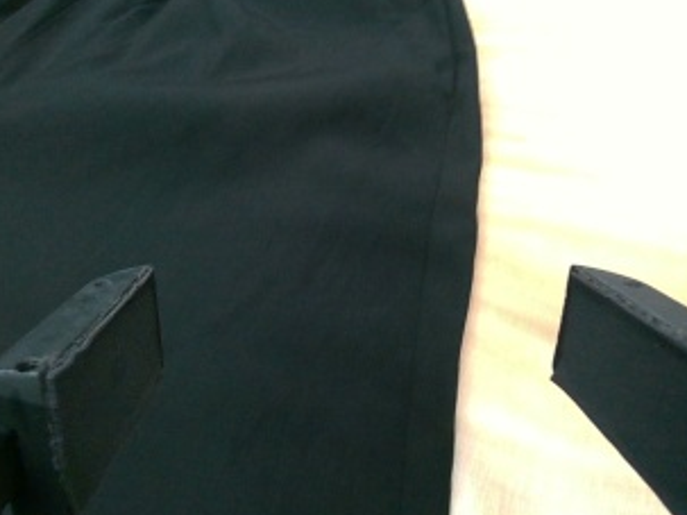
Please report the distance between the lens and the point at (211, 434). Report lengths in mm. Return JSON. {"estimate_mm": 152}
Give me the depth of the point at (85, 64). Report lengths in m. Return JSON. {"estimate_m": 0.24}
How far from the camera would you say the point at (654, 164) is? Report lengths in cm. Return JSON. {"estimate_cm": 20}
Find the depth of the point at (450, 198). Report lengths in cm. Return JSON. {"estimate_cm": 19}
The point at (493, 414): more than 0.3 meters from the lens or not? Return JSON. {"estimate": false}
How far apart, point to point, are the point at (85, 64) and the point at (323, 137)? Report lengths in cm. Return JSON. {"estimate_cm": 13}
